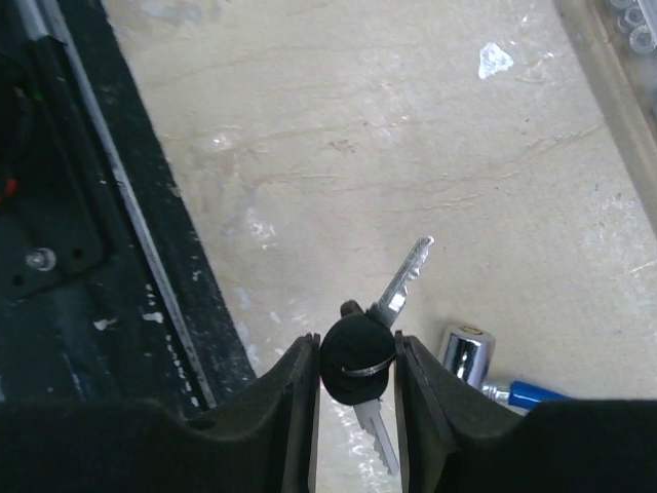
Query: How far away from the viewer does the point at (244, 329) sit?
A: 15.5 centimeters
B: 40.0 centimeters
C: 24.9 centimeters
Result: C
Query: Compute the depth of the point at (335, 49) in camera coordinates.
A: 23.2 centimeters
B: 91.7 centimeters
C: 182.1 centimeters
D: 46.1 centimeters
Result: A
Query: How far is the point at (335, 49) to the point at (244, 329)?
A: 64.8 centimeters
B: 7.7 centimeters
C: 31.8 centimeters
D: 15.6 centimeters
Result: D
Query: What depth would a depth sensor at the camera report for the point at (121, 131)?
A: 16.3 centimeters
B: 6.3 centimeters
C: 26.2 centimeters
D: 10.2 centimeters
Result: C
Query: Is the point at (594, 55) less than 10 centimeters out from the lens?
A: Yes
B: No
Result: B
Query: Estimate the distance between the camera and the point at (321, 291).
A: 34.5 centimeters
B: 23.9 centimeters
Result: B
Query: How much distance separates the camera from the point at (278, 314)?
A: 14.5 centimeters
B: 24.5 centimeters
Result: B
